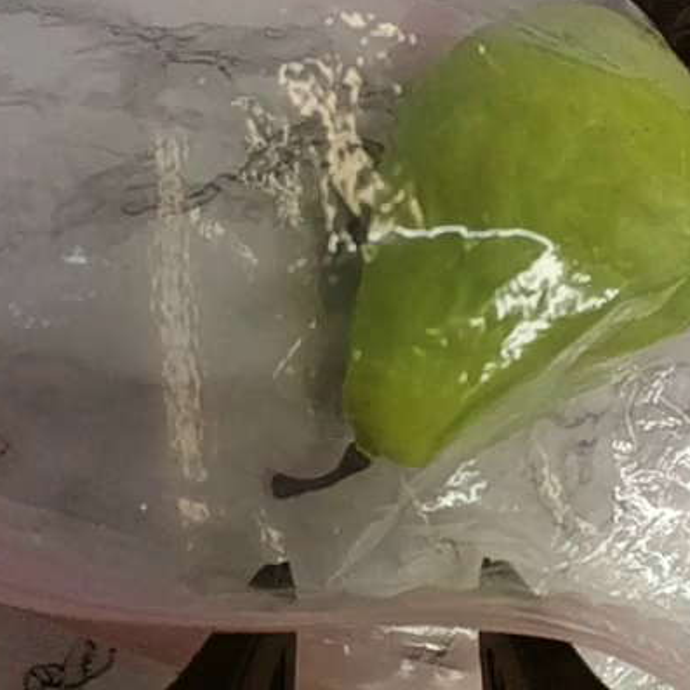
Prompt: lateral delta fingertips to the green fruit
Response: 3.0 cm right

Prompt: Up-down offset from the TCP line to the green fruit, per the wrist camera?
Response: 6.7 cm up

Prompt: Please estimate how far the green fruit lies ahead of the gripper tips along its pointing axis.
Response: 2.8 cm

